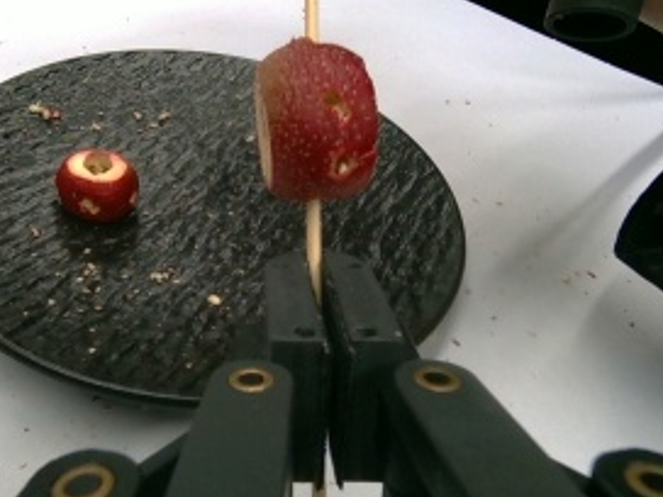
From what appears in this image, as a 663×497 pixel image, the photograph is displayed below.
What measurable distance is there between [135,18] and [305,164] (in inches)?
12.60

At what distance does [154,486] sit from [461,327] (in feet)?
0.548

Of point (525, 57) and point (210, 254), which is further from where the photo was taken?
point (525, 57)

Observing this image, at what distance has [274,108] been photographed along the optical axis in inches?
3.43

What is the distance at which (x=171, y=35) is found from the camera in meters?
0.337

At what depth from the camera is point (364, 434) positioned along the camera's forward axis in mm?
79

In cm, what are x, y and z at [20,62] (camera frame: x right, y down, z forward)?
(-17.1, -10.4, 27.2)

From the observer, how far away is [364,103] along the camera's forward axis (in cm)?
8.8

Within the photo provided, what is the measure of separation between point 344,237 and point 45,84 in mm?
154

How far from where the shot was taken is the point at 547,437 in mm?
185

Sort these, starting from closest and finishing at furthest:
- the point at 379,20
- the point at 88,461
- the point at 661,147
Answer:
the point at 88,461, the point at 661,147, the point at 379,20

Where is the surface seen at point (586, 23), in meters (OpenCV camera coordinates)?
(0.074, -0.066, 0.168)

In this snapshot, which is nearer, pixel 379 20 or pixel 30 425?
pixel 30 425

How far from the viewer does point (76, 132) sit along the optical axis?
0.721 feet

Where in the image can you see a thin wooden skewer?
(310, 235)

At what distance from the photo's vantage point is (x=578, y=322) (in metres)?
0.231

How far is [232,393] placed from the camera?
0.220ft

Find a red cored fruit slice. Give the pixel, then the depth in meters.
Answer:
(318, 120), 0.085 meters
